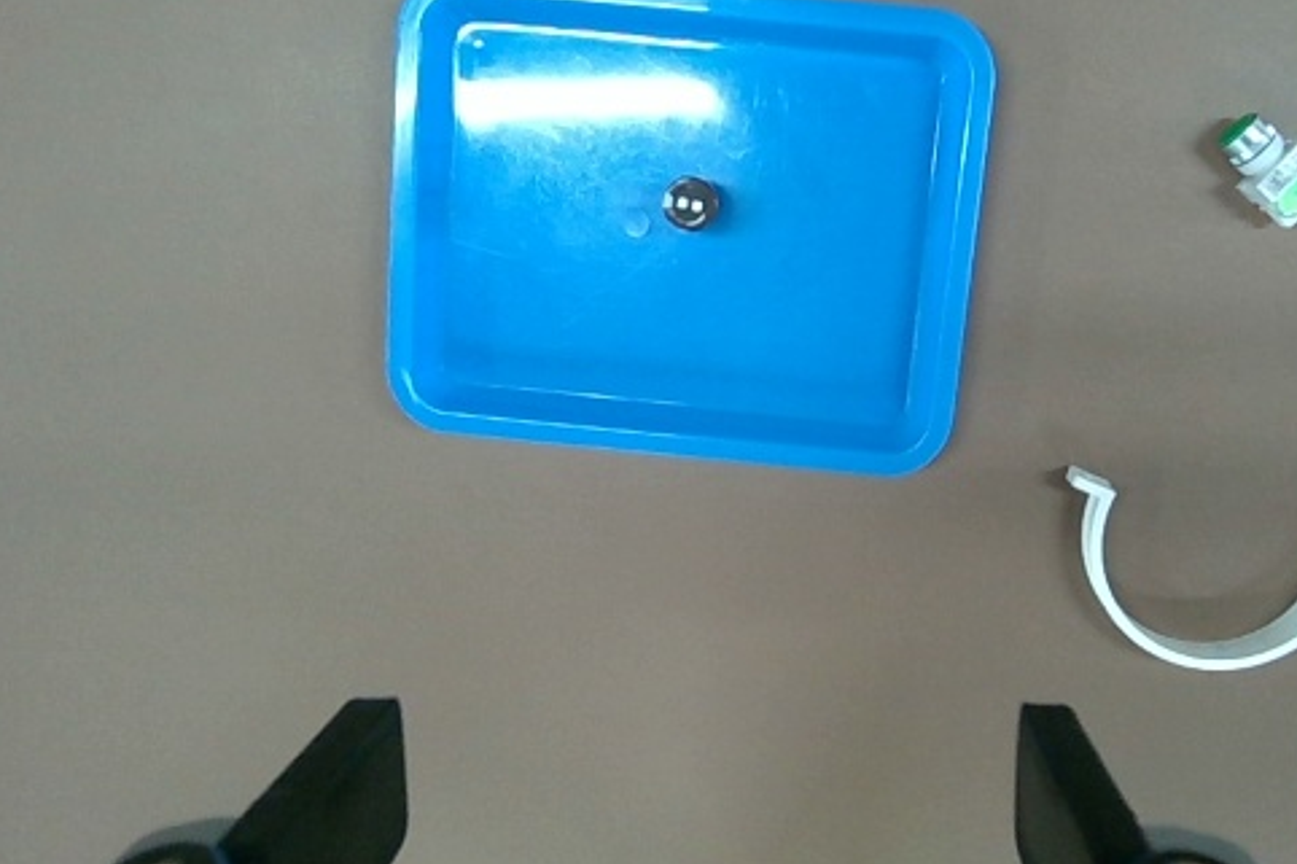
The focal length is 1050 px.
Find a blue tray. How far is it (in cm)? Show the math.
Position in the image: (787, 332)
Endpoints: (395, 194), (971, 247)
Apparent size = √((971 − 395)² + (247 − 194)²) = 578 px
Actual size ≈ 32.8 cm
Distance = focal length × actual size / apparent size = 1050 × 32.8 / 578 = 59.6 cm
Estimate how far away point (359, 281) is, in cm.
62.8
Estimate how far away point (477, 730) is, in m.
0.68
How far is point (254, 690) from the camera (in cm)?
67.7
